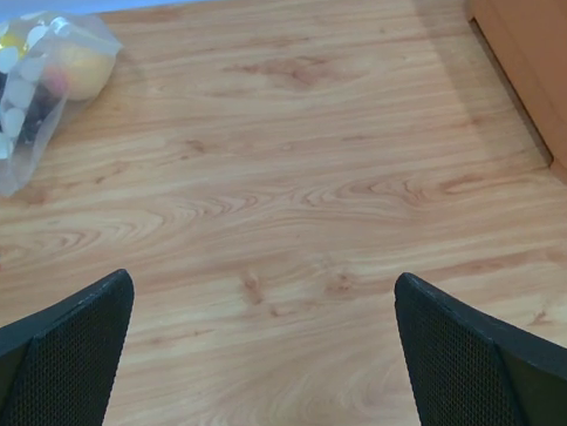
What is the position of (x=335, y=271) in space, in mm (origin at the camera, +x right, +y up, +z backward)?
(52, -59, -463)

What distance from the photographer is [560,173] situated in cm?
51.7

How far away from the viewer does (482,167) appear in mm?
527

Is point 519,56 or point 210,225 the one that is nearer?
point 210,225

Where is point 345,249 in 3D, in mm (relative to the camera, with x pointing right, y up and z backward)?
(63, -38, -474)

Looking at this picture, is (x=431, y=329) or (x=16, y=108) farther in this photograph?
(x=16, y=108)

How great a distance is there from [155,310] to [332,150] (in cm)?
26.1

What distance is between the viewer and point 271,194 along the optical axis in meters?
0.499

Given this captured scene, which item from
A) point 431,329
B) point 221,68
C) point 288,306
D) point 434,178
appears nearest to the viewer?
point 431,329

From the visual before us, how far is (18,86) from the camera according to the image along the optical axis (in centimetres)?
45.2

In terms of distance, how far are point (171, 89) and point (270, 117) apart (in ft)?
0.419

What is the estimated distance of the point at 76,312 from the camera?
0.102 metres

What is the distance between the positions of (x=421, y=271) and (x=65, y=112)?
1.413ft

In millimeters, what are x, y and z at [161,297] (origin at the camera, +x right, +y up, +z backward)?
(-120, -82, -441)

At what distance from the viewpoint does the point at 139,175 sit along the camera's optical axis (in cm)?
50.2

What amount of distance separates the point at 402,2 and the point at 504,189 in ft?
1.008

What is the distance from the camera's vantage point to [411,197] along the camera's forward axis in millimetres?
505

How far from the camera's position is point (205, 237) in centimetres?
47.2

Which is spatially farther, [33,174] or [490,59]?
[490,59]

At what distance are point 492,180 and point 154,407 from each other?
1.395 feet

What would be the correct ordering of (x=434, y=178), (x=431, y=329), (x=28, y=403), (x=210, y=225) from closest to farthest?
(x=28, y=403) < (x=431, y=329) < (x=210, y=225) < (x=434, y=178)

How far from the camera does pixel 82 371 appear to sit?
105 mm

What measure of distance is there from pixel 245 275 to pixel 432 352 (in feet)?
1.143
